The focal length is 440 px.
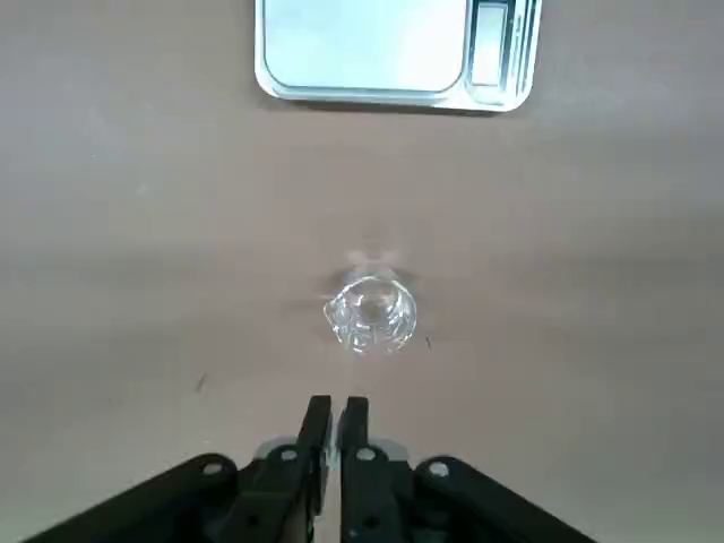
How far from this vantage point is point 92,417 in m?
0.397

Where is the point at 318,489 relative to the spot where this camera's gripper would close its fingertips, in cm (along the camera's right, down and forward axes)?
(-0.4, 0.8, -3.4)

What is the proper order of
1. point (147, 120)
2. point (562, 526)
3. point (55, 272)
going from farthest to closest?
point (55, 272) → point (147, 120) → point (562, 526)

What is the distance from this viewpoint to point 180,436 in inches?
15.80

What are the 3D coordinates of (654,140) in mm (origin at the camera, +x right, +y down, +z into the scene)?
(236, -111, 353)

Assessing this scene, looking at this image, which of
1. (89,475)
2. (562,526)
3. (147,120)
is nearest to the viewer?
(562,526)

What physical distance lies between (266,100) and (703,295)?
406mm

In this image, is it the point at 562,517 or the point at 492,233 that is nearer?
the point at 492,233

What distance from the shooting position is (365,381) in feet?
1.289

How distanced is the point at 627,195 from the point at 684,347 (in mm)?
151

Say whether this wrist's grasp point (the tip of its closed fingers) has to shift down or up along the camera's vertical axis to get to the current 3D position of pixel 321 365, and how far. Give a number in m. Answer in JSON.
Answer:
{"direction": "down", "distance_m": 0.027}

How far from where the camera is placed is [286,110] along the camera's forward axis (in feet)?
1.132

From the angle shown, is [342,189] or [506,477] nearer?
[342,189]

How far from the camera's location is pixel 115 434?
0.400m

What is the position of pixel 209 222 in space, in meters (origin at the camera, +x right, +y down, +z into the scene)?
(-0.127, -0.046, 0.362)

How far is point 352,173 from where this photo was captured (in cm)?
35.6

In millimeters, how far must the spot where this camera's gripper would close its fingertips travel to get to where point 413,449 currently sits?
279

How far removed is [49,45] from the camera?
33.3 centimetres

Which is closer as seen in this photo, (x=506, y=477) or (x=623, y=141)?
(x=623, y=141)

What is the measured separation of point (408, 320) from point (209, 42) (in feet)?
0.884

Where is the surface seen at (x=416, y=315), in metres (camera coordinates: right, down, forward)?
(0.046, 0.032, 0.379)

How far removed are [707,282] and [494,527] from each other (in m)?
0.404

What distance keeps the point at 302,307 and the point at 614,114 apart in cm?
29.9

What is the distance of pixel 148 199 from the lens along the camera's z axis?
357 mm

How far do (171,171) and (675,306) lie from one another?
1.458ft

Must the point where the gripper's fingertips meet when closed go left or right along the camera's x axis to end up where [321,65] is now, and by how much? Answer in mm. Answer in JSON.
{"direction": "left", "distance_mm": 21}

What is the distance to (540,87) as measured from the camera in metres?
0.343
